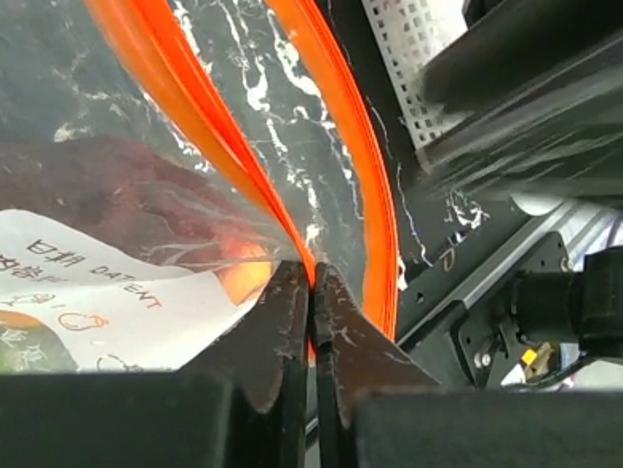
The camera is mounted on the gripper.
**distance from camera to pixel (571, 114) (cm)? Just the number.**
11.2

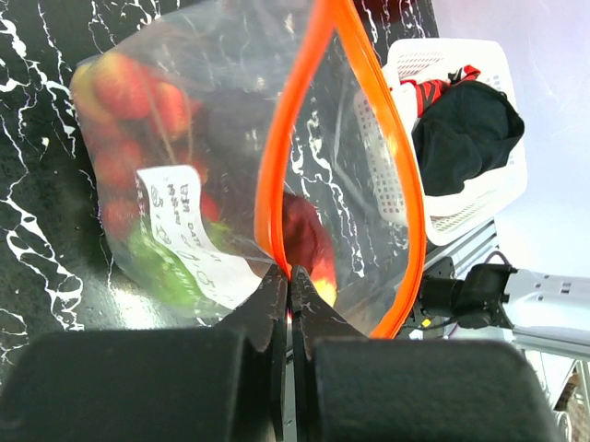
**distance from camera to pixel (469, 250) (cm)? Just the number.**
72.4

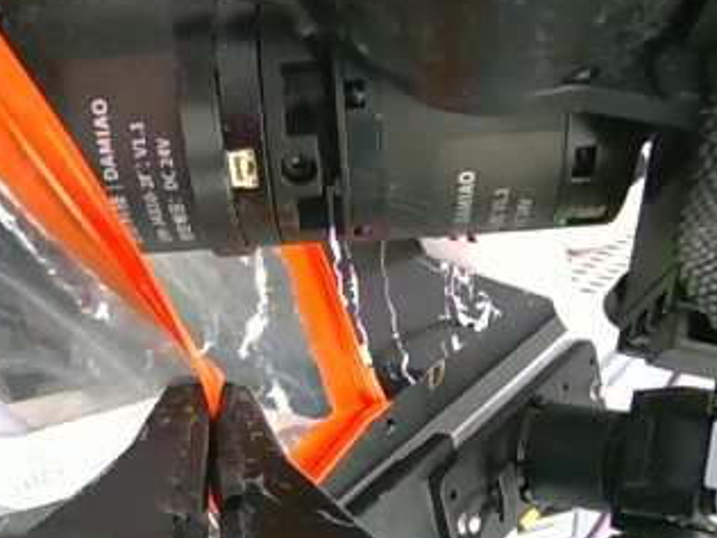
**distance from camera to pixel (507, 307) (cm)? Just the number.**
58.4

